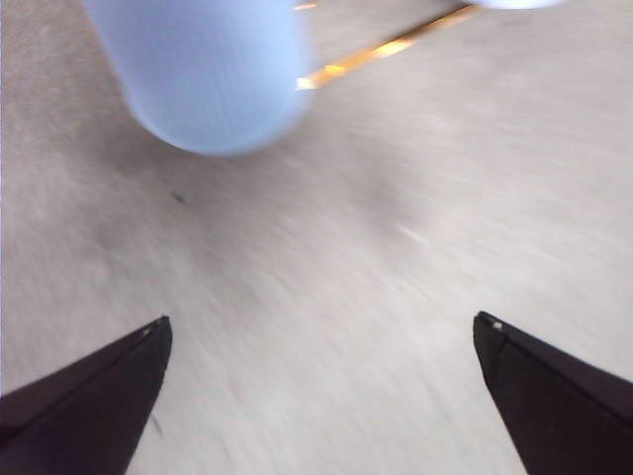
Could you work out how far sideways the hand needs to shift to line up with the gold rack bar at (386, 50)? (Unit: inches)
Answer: Roughly 1.5 in to the right for the gold rack bar at (386, 50).
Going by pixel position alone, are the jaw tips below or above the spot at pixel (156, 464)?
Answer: The jaw tips appear above the spot at pixel (156, 464) in the photo.
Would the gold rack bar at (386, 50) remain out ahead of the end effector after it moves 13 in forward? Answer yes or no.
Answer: no
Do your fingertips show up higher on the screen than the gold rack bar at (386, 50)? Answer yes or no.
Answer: No.
